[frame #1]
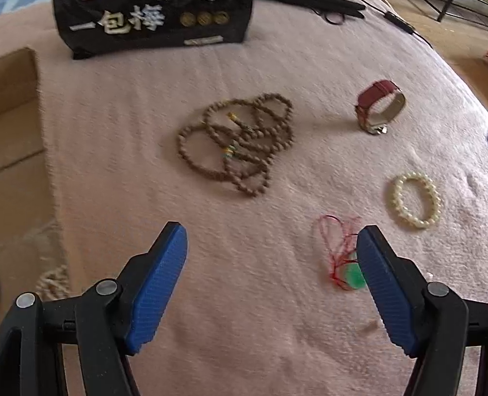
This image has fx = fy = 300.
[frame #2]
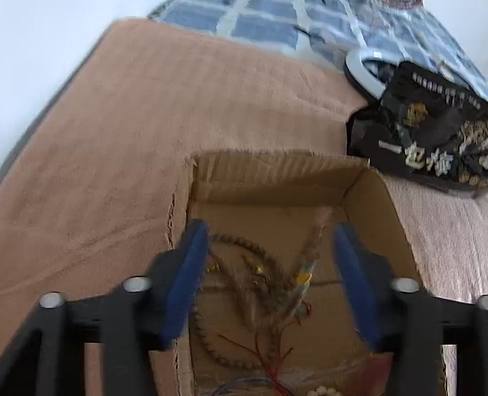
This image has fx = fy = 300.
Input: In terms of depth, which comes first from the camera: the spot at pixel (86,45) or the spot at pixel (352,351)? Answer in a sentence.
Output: The nearer one is the spot at pixel (352,351).
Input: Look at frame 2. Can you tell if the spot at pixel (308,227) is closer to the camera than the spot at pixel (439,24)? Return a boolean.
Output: True
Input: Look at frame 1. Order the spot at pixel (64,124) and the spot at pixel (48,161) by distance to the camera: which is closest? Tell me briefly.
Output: The spot at pixel (48,161), it seems.
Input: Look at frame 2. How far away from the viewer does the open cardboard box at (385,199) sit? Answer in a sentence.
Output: I'd estimate 23.6 cm.
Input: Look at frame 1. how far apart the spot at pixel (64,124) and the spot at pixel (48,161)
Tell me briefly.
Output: 11.2 cm or so.
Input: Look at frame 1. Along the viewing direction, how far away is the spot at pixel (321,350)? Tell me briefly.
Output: About 19.3 cm.
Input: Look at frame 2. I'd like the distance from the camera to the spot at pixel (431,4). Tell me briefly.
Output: Roughly 109.7 cm.
